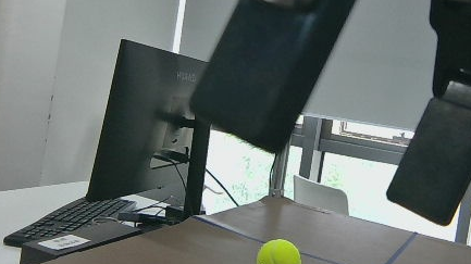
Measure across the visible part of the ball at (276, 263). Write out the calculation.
Actual size ≈ 6.5 cm
Opposite edges: (257, 263), (300, 263)
Size in the image = 300 - 257 = 43 px
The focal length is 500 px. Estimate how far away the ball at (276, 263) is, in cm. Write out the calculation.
Depth = focal length * actual size / size in the image = 500 * 6.5 / 43 = 75.6 cm
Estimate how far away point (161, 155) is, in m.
1.138
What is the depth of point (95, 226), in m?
1.009
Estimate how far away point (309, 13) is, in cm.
14.5
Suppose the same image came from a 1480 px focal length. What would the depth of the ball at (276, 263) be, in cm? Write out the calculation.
Depth = focal length * actual size / size in the image = 1480 * 6.5 / 43 = 223.7 cm
